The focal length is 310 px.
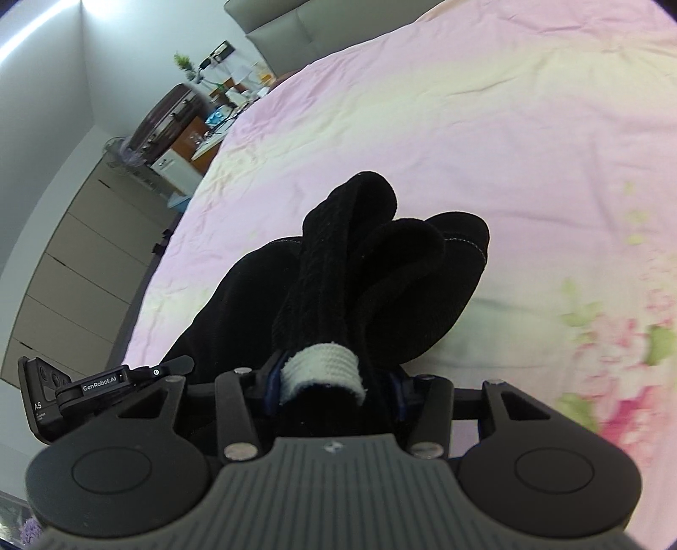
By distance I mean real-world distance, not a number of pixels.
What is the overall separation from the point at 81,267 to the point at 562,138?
3107 millimetres

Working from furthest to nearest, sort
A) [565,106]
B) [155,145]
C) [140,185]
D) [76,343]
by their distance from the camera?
[140,185]
[76,343]
[155,145]
[565,106]

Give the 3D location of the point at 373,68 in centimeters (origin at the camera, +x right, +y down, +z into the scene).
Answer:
(8.8, -53.7, 63.8)

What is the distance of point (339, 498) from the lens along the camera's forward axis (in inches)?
1.74

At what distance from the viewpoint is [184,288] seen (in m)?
0.674

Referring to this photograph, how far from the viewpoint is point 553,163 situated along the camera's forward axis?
302 millimetres

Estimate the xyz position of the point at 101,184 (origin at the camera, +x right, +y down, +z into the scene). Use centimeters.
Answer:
(-218.0, -93.7, 217.4)

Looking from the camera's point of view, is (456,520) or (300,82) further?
(300,82)

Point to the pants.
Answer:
[347, 271]

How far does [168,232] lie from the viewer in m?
2.400

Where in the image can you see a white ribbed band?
[324, 368]

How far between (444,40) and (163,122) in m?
1.597

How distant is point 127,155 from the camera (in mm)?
1875

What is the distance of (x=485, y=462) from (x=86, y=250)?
3081 millimetres

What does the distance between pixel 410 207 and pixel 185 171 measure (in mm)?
1723

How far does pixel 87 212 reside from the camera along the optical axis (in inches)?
82.40

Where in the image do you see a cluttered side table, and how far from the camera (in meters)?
(202, 126), 1.591 meters

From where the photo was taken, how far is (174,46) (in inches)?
48.20

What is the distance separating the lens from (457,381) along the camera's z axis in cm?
27.5

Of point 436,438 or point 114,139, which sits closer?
point 436,438
